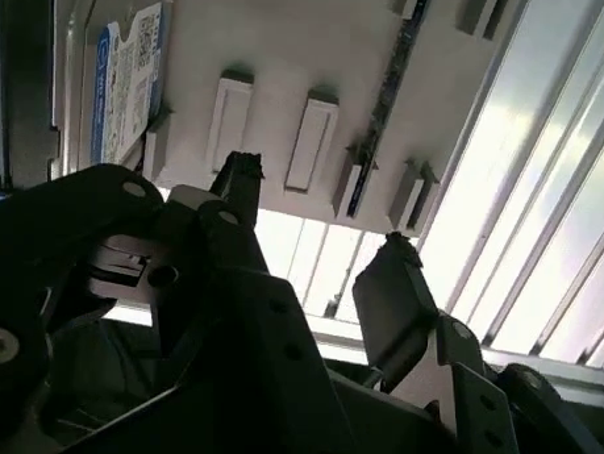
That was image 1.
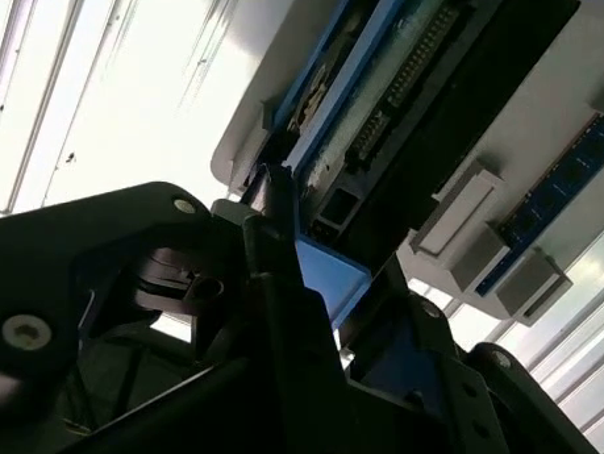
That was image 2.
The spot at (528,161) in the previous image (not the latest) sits 32 cm from the camera.
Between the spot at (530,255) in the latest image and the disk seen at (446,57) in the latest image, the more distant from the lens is the spot at (530,255) in the latest image.
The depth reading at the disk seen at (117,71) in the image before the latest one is 19 cm.
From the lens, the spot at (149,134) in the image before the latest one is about 26 cm away.
